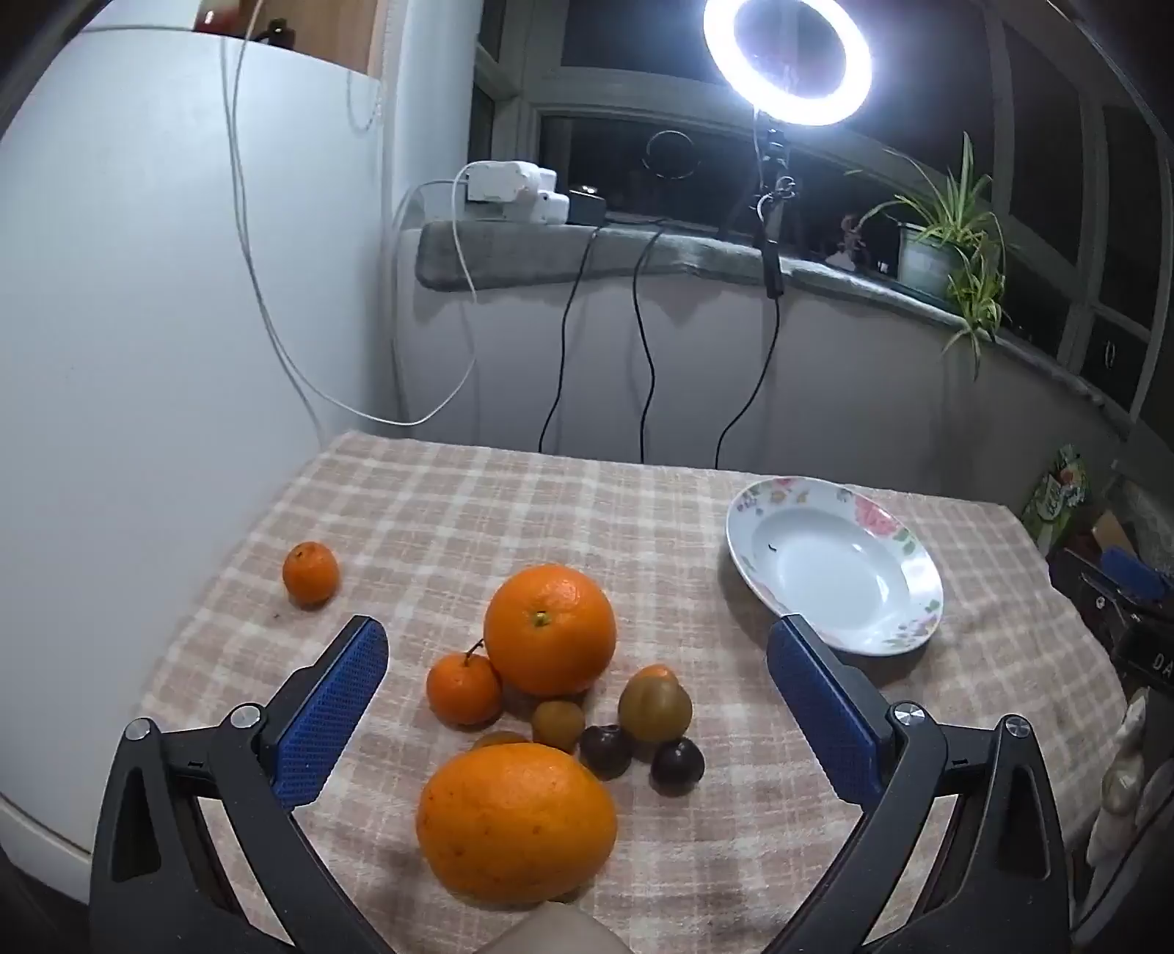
**If a sorter got both items wrong, which would it have put in the 'large' bin: the brown fruit seen at [654, 704] or the large orange seen at [548, 621]?
(1) the large orange
(2) the brown fruit**
2

**Reading the picture downward from its upper edge, which comes last, the brown fruit seen at [654, 704] or the potted plant seen at [927, 256]?
(1) the potted plant
(2) the brown fruit**
2

**If this photo were rotated 180 degrees, would the potted plant seen at [927, 256] end up to the right or left of the brown fruit seen at [654, 704]?
(1) right
(2) left**
2

**Which side of the brown fruit seen at [654, 704] would I tap, right or left as seen in the image, to move it farther from the potted plant seen at [927, 256]?
(1) left
(2) right**
2

**Would tapping the white flowered plate seen at [821, 551] from the left move it closer to the middle of the image?
(1) yes
(2) no**
2

**Using a camera frame where z increases straight out from the lens, is the z value of the brown fruit seen at [654, 704] smaller than that of the potted plant seen at [927, 256]?
(1) yes
(2) no**
1

